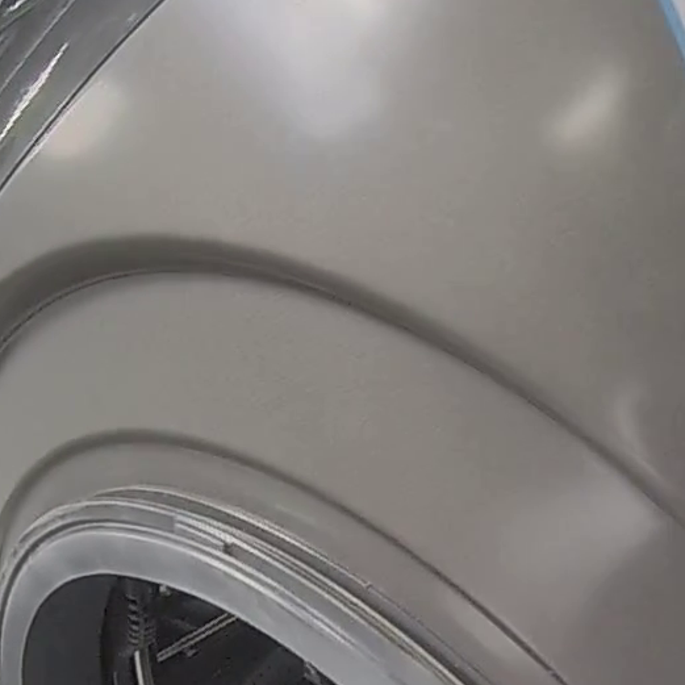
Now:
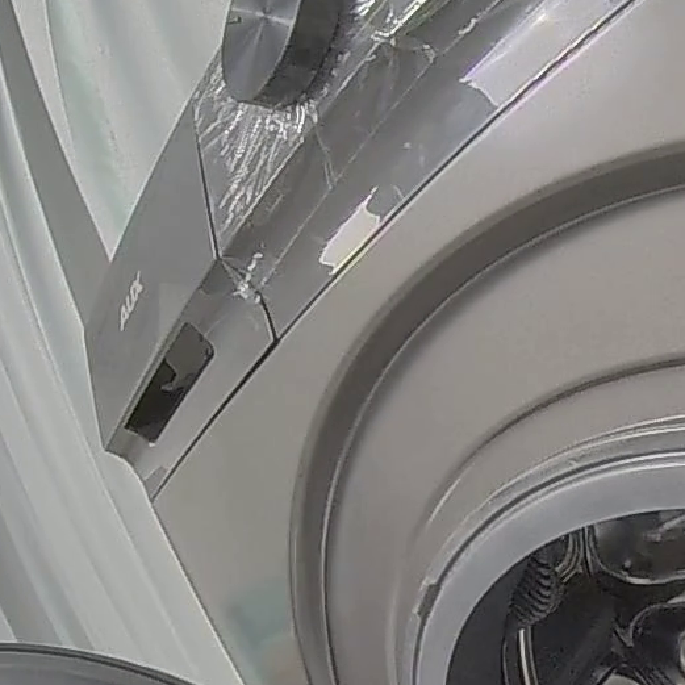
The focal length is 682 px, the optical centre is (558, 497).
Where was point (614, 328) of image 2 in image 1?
[81, 401]
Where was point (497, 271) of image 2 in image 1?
[7, 337]
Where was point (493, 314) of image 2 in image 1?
[10, 375]
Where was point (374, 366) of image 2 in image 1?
out of view
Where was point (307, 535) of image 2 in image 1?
out of view
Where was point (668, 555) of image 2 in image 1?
hidden
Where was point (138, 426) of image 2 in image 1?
out of view
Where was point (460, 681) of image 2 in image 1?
out of view
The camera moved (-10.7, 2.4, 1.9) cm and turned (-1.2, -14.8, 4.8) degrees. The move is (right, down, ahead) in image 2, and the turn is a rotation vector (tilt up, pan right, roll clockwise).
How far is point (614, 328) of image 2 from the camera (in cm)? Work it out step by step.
Match in image 1: (81, 401)
Lens distortion: too large to triangulate
Depth by eye ≈ 18.3 cm
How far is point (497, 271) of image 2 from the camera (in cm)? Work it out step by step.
Match in image 1: (7, 337)
Lens distortion: too large to triangulate
Depth by eye ≈ 19.1 cm
